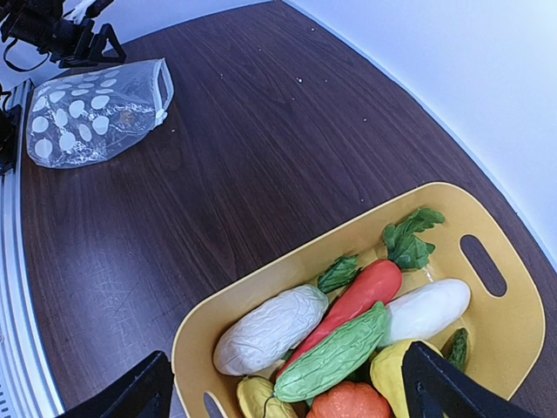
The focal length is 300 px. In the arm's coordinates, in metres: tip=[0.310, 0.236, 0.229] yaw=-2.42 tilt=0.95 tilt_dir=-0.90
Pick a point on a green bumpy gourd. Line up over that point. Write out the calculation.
Green bumpy gourd: pixel (324, 366)
Where the gripper would land: (273, 365)
Gap right in the picture ≈ 0.041 m
Gap up in the picture ≈ -0.002 m
Picture right, in the arm's axes = (cos(yaw), sin(yaw)) = (cos(-2.42), sin(-2.42)) = (-0.751, -0.661)
Picture up, in the arm's axes = (-sin(yaw), cos(yaw)) = (0.661, -0.751)
Move = gap right × picture right + gap up × picture up = 0.041 × (-0.751, -0.661) + (-0.002) × (0.661, -0.751) = (-0.032, -0.026) m
Target = tip + move = (0.310, 0.236) + (-0.032, -0.026) = (0.278, 0.210) m
Distance to move = √((-0.032)² + (-0.026)²) = 0.041 m
Lined up before moving (within 0.02 m)? 0.041 ≥ 0.02, so no
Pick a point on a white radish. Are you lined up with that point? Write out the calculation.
White radish: pixel (422, 313)
Where the gripper would land: (273, 365)
Gap right in the picture ≈ 0.144 m
Gap up in the picture ≈ 0.040 m
Picture right, in the arm's axes = (cos(yaw), sin(yaw)) = (cos(-2.42), sin(-2.42)) = (-0.751, -0.661)
Picture up, in the arm's axes = (-sin(yaw), cos(yaw)) = (0.661, -0.751)
Move = gap right × picture right + gap up × picture up = 0.144 × (-0.751, -0.661) + 0.040 × (0.661, -0.751) = (-0.082, -0.125) m
Target = tip + move = (0.310, 0.236) + (-0.082, -0.125) = (0.228, 0.111) m
Distance to move = √((-0.082)² + (-0.125)²) = 0.149 m
Lined up (within 0.02 m)? 0.149 ≥ 0.02, so no
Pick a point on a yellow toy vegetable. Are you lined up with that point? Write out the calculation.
Yellow toy vegetable: pixel (385, 372)
Where the gripper would land: (273, 365)
Gap right in the picture ≈ 0.094 m
Gap up in the picture ≈ -0.012 m
Picture right, in the arm's axes = (cos(yaw), sin(yaw)) = (cos(-2.42), sin(-2.42)) = (-0.751, -0.661)
Picture up, in the arm's axes = (-sin(yaw), cos(yaw)) = (0.661, -0.751)
Move = gap right × picture right + gap up × picture up = 0.094 × (-0.751, -0.661) + (-0.012) × (0.661, -0.751) = (-0.079, -0.053) m
Target = tip + move = (0.310, 0.236) + (-0.079, -0.053) = (0.231, 0.183) m
Distance to move = √((-0.079)² + (-0.053)²) = 0.095 m
Lined up (within 0.02 m)? 0.095 ≥ 0.02, so no
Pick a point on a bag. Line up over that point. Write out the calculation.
Bag: pixel (88, 117)
Where the gripper would land: (273, 365)
Gap right in the picture ≈ -0.274 m
Gap up in the picture ≈ 0.293 m
Picture right, in the arm's axes = (cos(yaw), sin(yaw)) = (cos(-2.42), sin(-2.42)) = (-0.751, -0.661)
Picture up, in the arm's axes = (-sin(yaw), cos(yaw)) = (0.661, -0.751)
Move = gap right × picture right + gap up × picture up = -0.274 × (-0.751, -0.661) + 0.293 × (0.661, -0.751) = (0.399, -0.039) m
Target = tip + move = (0.310, 0.236) + (0.399, -0.039) = (0.709, 0.197) m
Distance to move = √(0.399² + (-0.039)²) = 0.401 m
Lined up before moving (within 0.02 m)? 0.401 ≥ 0.02, so no
